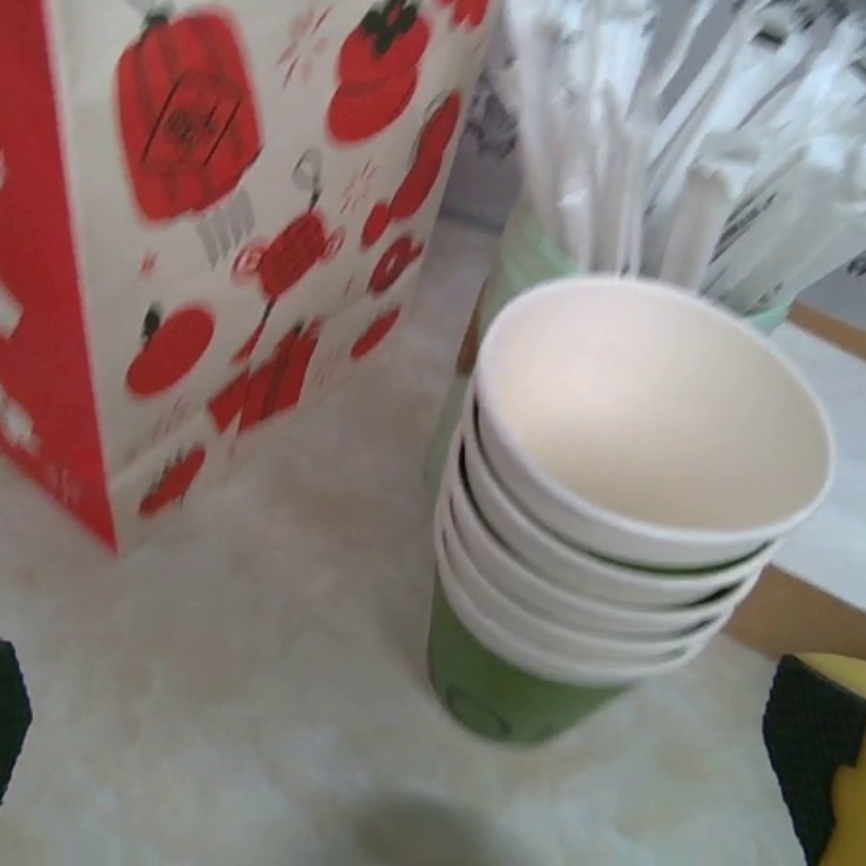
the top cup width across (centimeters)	8.6
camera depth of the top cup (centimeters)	22.8
